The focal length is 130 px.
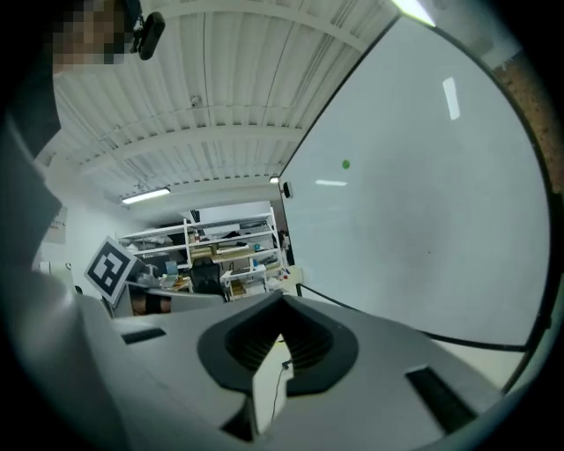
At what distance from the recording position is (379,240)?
0.37m

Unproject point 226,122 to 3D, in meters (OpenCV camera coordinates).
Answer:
(-0.817, -1.488, 1.589)

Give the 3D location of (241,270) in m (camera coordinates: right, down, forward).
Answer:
(-0.747, 0.872, 2.361)

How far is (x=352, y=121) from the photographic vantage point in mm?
375

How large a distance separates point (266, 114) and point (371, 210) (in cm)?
204.5

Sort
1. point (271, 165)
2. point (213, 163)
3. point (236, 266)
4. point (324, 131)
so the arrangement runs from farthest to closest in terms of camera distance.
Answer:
point (236, 266) > point (271, 165) > point (213, 163) > point (324, 131)

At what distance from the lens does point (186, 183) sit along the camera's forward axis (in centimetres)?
276.3

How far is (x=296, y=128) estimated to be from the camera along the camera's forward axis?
78.64 inches

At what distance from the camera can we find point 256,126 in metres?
1.78

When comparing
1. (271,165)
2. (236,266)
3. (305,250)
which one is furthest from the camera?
(236,266)

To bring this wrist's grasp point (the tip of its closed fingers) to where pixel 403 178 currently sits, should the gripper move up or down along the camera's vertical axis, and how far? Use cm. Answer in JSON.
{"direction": "up", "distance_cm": 17.6}

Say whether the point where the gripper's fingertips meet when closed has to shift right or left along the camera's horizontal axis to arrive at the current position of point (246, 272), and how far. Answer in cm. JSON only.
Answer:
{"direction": "left", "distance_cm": 62.8}

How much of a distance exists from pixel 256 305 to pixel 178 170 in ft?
10.62

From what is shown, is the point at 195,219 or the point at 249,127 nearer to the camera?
the point at 249,127

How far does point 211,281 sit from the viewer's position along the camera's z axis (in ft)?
6.25

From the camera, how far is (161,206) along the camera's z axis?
8.572ft

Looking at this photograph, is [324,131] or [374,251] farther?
[324,131]

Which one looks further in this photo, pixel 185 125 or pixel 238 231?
pixel 238 231

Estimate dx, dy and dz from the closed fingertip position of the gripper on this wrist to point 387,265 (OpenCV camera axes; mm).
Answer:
(340, 78, 240)

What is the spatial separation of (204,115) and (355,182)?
2067 millimetres

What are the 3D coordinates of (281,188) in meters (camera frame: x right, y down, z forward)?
(-0.003, -0.299, 1.100)

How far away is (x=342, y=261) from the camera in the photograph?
1.783 feet

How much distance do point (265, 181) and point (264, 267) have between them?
2.16 metres

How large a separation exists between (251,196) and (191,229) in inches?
64.31

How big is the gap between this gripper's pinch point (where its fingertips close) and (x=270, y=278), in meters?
2.83

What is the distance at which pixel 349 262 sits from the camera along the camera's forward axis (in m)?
0.51

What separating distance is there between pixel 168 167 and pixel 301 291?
3098mm
